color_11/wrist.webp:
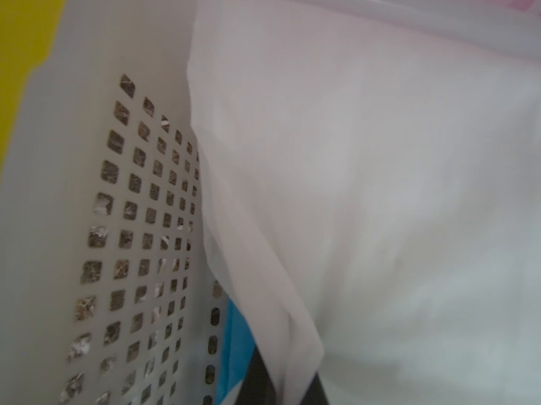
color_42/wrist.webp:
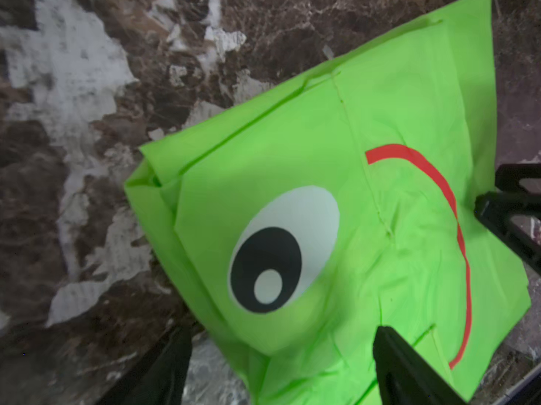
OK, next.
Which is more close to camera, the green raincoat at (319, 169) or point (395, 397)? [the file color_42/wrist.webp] point (395, 397)
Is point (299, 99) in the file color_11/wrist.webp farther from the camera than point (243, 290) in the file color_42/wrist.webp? No
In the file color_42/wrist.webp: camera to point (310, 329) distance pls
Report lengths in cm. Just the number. 11.4
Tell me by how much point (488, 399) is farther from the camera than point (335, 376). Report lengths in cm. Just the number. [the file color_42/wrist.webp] 11.3
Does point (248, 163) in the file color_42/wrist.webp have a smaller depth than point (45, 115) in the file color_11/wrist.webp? No
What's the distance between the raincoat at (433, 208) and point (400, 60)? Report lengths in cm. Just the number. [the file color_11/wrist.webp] 4.4
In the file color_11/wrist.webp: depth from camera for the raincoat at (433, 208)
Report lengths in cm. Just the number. 7.2
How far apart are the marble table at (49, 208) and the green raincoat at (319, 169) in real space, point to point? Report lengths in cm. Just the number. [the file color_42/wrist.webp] 9.8
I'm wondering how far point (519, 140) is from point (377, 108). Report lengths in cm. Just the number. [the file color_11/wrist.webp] 4.5
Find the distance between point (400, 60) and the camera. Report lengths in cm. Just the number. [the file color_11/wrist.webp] 7.4
